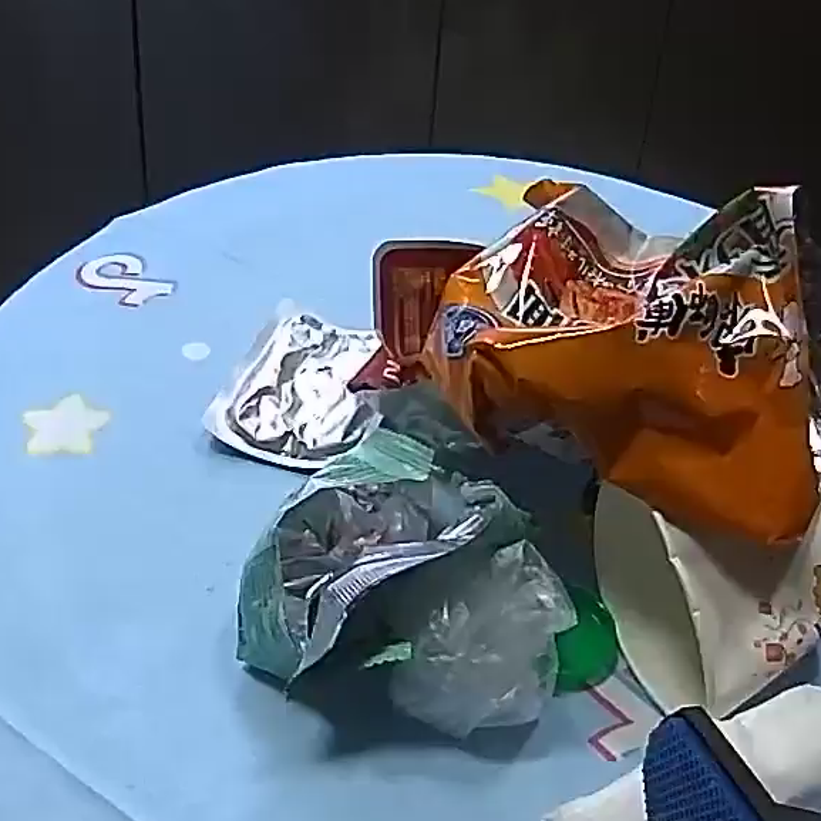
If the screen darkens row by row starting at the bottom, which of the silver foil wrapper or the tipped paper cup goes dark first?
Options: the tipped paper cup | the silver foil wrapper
the tipped paper cup
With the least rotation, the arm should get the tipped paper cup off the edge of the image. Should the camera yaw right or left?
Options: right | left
left
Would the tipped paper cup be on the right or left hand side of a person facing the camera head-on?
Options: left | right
left
